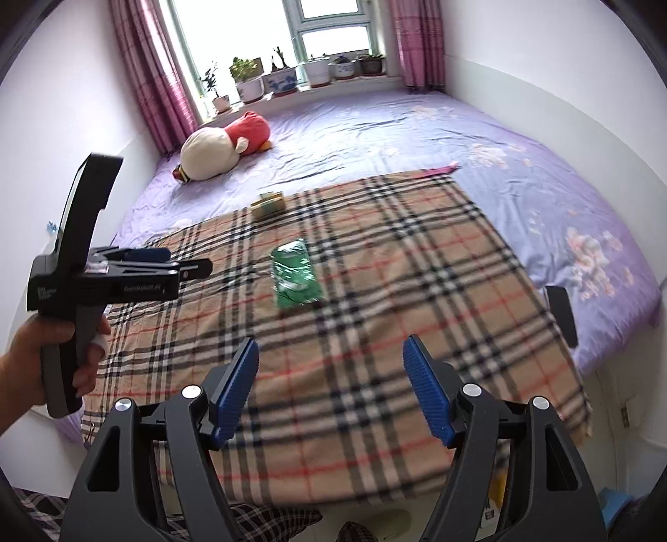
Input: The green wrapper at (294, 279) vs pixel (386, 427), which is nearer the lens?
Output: pixel (386, 427)
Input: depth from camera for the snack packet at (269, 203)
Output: 342 millimetres
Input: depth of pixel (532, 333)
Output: 171 millimetres
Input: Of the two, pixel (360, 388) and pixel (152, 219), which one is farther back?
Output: pixel (152, 219)
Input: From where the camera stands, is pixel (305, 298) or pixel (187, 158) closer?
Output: pixel (305, 298)
